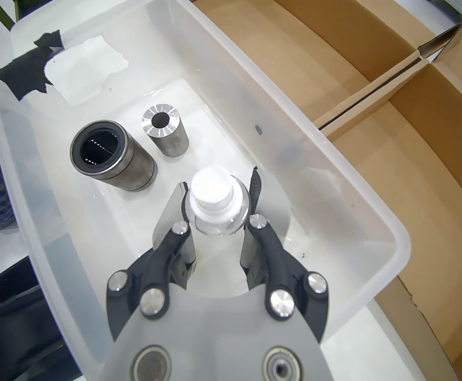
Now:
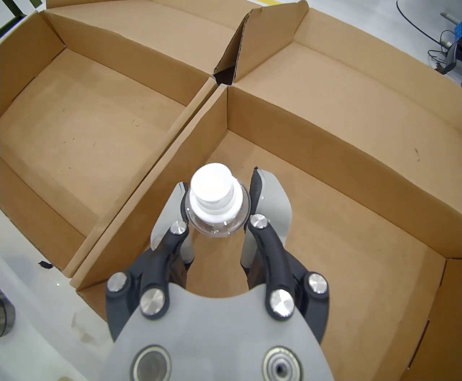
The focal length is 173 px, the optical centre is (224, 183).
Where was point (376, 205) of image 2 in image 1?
out of view
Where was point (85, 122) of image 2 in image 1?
[263, 45]
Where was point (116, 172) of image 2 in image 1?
[287, 95]
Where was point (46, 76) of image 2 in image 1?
out of view
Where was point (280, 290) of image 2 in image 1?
on the gripper
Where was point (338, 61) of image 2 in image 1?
out of view
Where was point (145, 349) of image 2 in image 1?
on the gripper
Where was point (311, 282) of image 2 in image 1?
on the gripper
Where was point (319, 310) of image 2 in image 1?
on the gripper
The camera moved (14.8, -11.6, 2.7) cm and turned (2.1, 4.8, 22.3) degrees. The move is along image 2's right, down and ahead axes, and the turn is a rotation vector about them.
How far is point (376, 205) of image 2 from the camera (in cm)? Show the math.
In image 1: out of view, so can't triangulate
Estimated depth ≈ 18.0 cm
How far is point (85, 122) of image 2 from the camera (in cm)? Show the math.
In image 1: (263, 45)
Lens distortion: too large to triangulate
Estimated depth ≈ 23.0 cm
